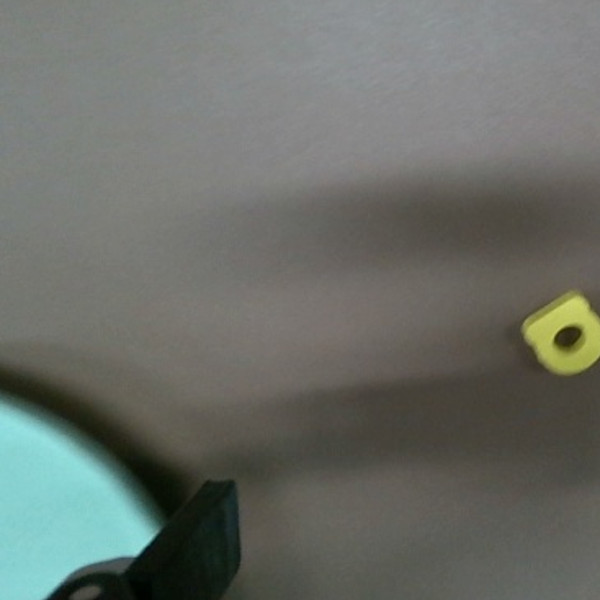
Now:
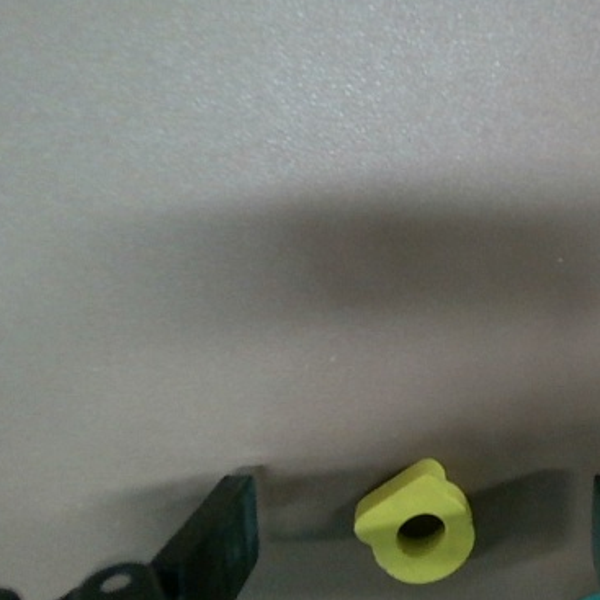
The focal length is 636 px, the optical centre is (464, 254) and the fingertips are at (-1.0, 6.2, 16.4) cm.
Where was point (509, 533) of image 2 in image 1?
out of view
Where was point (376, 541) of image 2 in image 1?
[538, 344]
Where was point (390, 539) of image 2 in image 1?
[548, 343]
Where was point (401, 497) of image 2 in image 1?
[555, 314]
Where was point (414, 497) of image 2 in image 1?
[563, 314]
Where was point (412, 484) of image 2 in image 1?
[562, 306]
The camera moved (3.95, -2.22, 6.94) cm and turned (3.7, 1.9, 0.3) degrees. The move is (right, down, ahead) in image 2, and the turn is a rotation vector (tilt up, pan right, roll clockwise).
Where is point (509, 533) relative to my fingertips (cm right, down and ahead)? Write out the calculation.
Match in image 1: out of view, so can't triangulate
Estimated depth ≈ 15.7 cm
Right of the camera = (x − centre x) × depth ÷ focal length = (509 − 464) × 15.7 ÷ 636 = 1.1 cm
Down from the camera = (y − centre y) × depth ÷ focal length = (533 − 254) × 15.7 ÷ 636 = 6.9 cm
From the fingertips = (right, down, depth) − fingertips = (1.1, 6.9, 15.7) − (-1.0, 6.2, 16.4) = (2.1, 0.7, -0.7) cm
If I closed now, would that point be between the fingertips? maybe
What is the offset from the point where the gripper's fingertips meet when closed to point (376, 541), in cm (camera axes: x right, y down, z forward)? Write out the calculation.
Match in image 1: (538, 344)
Lens distortion: small
With the camera's turn undone = (538, 344) rotated by (-3.7, -1.9, -0.3) degrees = (518, 386)
Parallax in y = 386 − 541 = -155 px
Pixels from centre = 386 − 254 = 132 px
Depth = (focal length × move down − pixels from centre × move ahead) ÷ parallax = (636 × (-2.22) − 132 × 6.94) ÷ (-155) = (-1411.92 − 916.08) ÷ (-155) = -2328 ÷ (-155) = 15.0 cm
Right of the camera = (x − centre x) × depth ÷ focal length = (376 − 464) × 15.0 ÷ 636 = -2.1 cm
Down from the camera = (y − centre y) × depth ÷ focal length = (541 − 254) × 15.0 ÷ 636 = 6.8 cm
From the fingertips = (right, down, depth) − fingertips = (-2.1, 6.8, 15.0) − (-1.0, 6.2, 16.4) = (-1.1, 0.6, -1.4) cm
If I closed now, would that point be between the fingertips? yes
